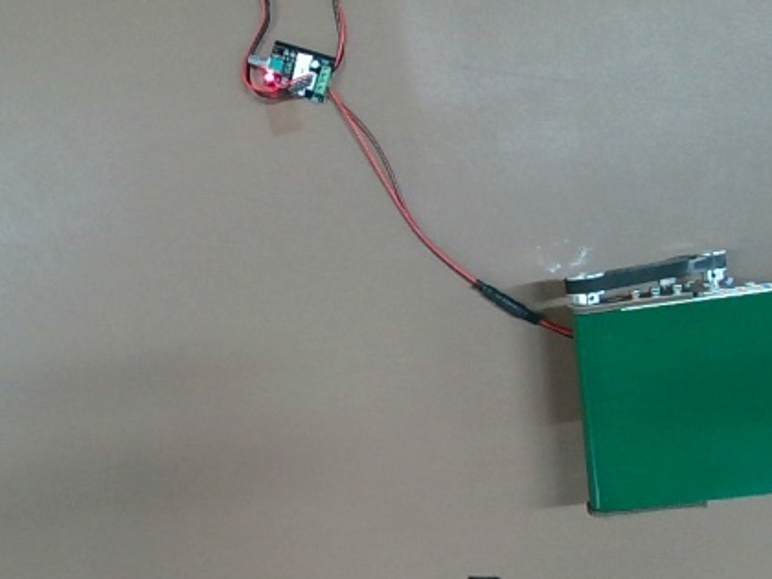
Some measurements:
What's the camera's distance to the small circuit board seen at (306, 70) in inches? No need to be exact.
21 inches
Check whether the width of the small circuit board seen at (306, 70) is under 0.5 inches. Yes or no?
No
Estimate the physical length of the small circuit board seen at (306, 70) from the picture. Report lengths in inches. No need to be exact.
2 inches
